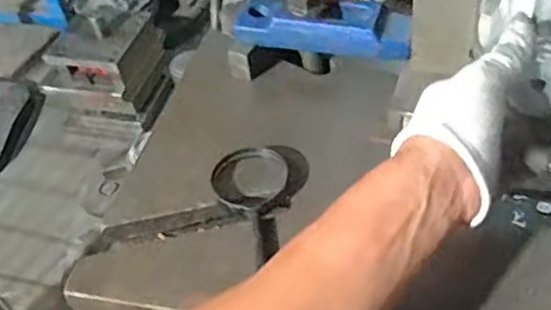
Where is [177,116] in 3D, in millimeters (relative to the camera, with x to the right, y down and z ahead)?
(-85, -33, 576)

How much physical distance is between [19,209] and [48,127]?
24.8 cm

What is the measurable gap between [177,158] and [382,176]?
0.259 m

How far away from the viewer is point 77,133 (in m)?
1.715

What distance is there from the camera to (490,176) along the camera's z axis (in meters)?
0.353

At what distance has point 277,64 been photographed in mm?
618

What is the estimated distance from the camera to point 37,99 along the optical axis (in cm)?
180.3

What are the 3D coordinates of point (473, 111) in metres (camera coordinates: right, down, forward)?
(0.111, -0.024, 0.349)

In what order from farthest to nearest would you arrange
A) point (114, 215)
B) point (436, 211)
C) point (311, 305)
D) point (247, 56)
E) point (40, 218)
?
point (40, 218) > point (247, 56) > point (114, 215) > point (436, 211) > point (311, 305)

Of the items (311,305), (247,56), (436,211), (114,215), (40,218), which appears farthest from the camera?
(40,218)

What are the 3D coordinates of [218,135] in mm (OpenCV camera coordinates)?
(-49, -17, 572)

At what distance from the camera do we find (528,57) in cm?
37.9

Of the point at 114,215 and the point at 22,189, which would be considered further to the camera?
the point at 22,189

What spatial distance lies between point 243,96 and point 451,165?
0.916ft

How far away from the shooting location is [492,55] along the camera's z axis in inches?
14.53

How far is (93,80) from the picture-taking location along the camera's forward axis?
1582 mm

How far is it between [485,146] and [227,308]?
0.169 m

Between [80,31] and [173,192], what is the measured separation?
1.197 meters

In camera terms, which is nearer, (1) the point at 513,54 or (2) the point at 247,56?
(1) the point at 513,54

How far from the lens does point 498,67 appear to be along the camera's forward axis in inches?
14.18

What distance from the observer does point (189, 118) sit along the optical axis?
57.4cm

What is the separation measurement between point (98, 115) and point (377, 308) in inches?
59.86

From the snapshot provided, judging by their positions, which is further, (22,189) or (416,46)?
(22,189)
